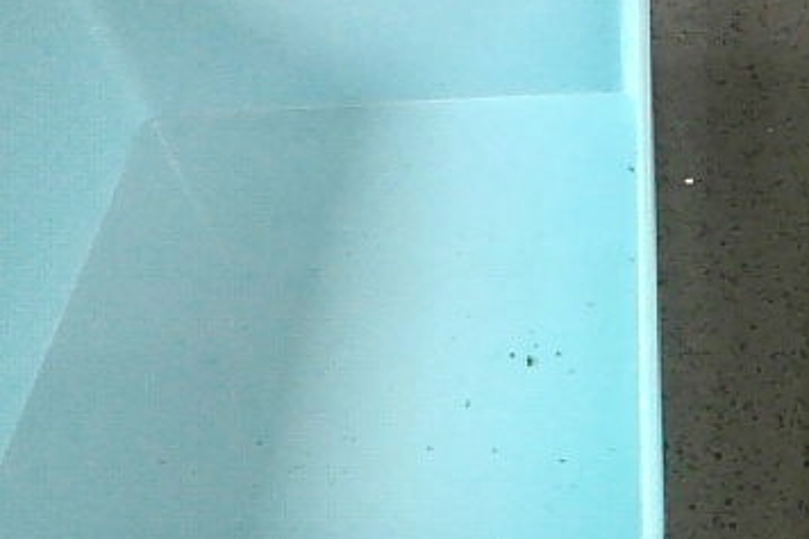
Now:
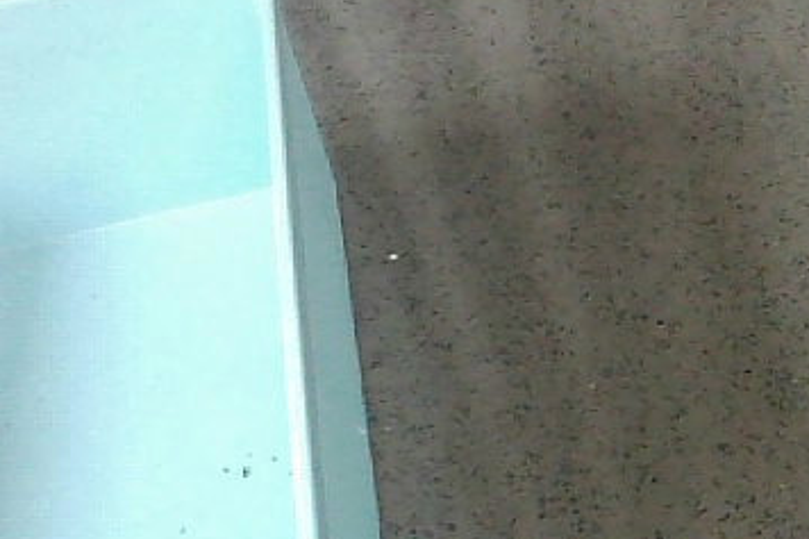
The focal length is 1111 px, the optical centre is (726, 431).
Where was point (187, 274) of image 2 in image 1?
[496, 160]
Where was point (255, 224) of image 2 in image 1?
[564, 124]
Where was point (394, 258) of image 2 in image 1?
[689, 182]
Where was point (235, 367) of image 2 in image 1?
[531, 258]
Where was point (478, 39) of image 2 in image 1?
out of view
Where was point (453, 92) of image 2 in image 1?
[767, 28]
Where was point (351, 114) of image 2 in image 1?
[664, 33]
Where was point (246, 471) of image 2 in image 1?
[531, 360]
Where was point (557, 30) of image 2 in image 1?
out of view
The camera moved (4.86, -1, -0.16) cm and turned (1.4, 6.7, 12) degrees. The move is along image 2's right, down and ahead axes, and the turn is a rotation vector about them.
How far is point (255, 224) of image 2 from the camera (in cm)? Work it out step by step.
In image 1: (564, 124)
Lens distortion: small
Without the rotation = (564, 124) rotated by (-1.4, -6.7, -12) degrees = (371, 200)
Parallax in x = 371 - 255 = 116 px
Pixels from centre = 371 - 726 = -355 px
Depth = (focal length * move right - pixels from centre * move ahead) / parallax = (1111 * 4.86 - (-355) * (-0.16)) / 116 = (5399.46 - 56.8) / 116 = 5342.66 / 116 = 46.1 cm
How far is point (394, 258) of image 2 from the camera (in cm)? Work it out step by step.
In image 1: (689, 182)
Lens distortion: small
Without the rotation = (689, 182) rotated by (-1.4, -6.7, -12) degrees = (510, 234)
Parallax in x = 510 - 394 = 116 px
Pixels from centre = 510 - 726 = -216 px
Depth = (focal length * move right - pixels from centre * move ahead) / parallax = (1111 * 4.86 - (-216) * (-0.16)) / 116 = (5399.46 - 34.56) / 116 = 5364.9 / 116 = 46.2 cm
